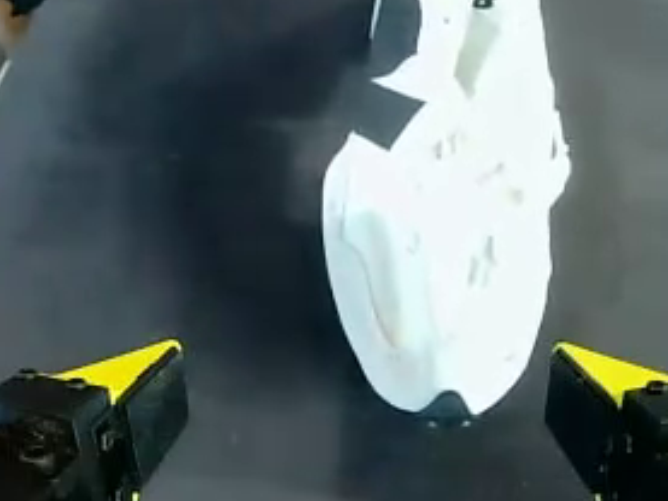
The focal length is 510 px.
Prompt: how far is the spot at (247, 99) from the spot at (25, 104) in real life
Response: 0.18 m

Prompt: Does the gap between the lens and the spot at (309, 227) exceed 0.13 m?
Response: Yes

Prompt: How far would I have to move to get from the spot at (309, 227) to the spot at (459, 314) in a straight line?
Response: 0.11 m

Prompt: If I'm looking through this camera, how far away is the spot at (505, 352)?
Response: 0.20 m

